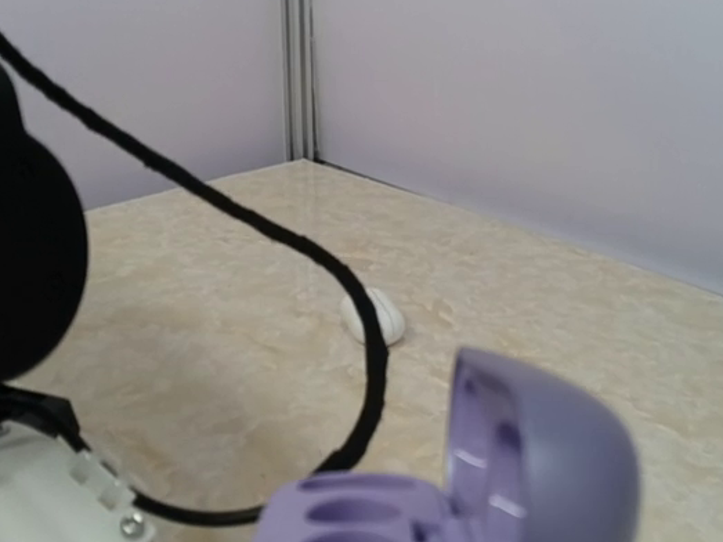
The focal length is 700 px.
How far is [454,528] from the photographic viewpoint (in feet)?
0.29

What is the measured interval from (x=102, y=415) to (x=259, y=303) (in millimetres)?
181

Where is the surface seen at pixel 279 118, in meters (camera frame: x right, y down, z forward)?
(-0.119, -0.225, 1.021)

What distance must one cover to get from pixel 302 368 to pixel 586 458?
1.366 feet

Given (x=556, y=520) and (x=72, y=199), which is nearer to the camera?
(x=556, y=520)

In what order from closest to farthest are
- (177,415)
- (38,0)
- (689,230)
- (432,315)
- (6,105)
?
1. (6,105)
2. (177,415)
3. (432,315)
4. (689,230)
5. (38,0)

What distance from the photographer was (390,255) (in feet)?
2.20

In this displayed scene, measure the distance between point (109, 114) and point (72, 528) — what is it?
0.74 metres

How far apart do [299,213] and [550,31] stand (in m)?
0.33

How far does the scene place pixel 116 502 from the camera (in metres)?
0.19

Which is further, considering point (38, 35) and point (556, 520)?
point (38, 35)

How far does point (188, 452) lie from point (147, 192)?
57.4 centimetres

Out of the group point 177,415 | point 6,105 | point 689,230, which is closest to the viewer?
point 6,105

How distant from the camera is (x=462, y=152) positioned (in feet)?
2.72

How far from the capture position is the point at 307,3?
0.96 meters

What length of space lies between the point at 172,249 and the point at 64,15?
32.5 cm

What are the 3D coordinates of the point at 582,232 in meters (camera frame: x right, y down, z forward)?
(0.235, -0.040, 0.733)

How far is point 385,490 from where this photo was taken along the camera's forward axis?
0.10 metres

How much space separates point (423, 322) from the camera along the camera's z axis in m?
0.55

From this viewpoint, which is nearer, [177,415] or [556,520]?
[556,520]

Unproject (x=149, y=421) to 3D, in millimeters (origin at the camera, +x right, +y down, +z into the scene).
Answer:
(-132, 94, 425)

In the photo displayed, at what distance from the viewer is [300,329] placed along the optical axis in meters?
0.53

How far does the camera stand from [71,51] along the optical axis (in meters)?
0.77
